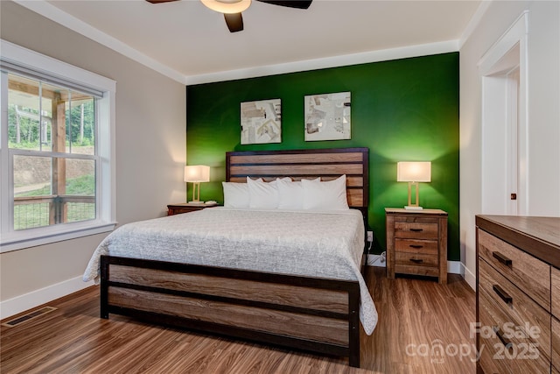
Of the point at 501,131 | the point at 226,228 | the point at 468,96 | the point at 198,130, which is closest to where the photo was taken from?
the point at 226,228

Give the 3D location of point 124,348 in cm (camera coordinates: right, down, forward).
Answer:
(-102, 106, 184)

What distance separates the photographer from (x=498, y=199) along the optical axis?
8.35 ft

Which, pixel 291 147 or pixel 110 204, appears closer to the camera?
pixel 110 204

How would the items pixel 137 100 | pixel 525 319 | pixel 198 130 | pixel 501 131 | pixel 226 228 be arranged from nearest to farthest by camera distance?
pixel 525 319 → pixel 226 228 → pixel 501 131 → pixel 137 100 → pixel 198 130

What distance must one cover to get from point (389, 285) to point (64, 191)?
3.49m

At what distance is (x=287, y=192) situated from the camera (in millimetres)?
3502

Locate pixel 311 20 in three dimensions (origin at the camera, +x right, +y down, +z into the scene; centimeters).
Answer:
(33, -170, 286)

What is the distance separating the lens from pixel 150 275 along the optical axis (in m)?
2.08

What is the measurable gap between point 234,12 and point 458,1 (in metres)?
2.04

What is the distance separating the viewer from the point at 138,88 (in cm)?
359

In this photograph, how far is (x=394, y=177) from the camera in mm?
3564

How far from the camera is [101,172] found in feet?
10.4

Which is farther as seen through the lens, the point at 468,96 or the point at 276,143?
the point at 276,143

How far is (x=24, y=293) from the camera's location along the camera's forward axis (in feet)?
7.89

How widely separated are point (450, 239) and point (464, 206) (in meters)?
0.47

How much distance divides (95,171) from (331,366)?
3068 mm

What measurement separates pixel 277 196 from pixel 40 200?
240cm

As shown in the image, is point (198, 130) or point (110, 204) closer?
point (110, 204)

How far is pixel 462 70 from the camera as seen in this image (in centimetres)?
323

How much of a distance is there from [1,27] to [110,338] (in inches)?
101

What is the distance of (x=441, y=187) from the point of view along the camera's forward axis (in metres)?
3.40

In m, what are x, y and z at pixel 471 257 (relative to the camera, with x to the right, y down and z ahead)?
(2.01, 0.75, 2.95)
